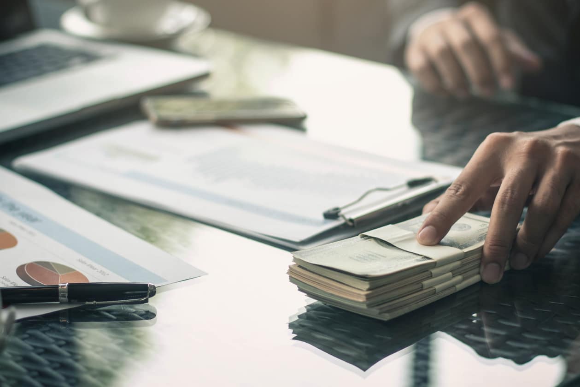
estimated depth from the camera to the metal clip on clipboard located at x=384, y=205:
718 mm
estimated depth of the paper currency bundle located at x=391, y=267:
611 mm
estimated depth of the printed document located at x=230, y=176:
789 mm
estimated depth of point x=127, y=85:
950 mm
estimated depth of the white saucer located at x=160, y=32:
1114 mm
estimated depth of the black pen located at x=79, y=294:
628 mm
